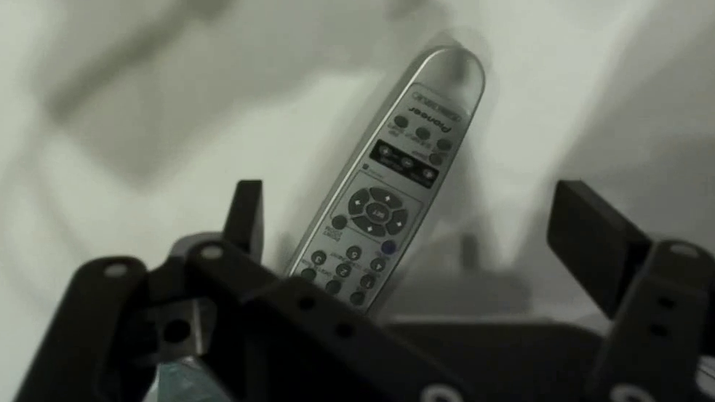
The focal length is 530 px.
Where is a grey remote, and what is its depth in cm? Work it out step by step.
Pixel: (385, 179)
Edges: (354, 149), (437, 195)
Span in pixels = √((437 − 354)² + (195 − 149)²) = 95 px
Actual span ≈ 4.6 cm
Distance = focal length × actual span ÷ span in pixels = 530 × 4.6 ÷ 95 = 25.7 cm
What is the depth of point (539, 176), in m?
0.282
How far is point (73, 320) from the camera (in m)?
0.093
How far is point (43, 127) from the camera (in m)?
0.257
